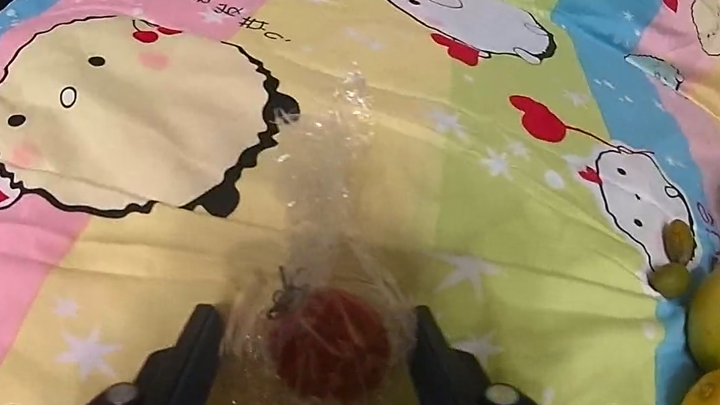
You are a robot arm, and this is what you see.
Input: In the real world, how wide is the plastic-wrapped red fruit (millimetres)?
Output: 33
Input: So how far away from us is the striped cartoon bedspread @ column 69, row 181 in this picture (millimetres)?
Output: 137
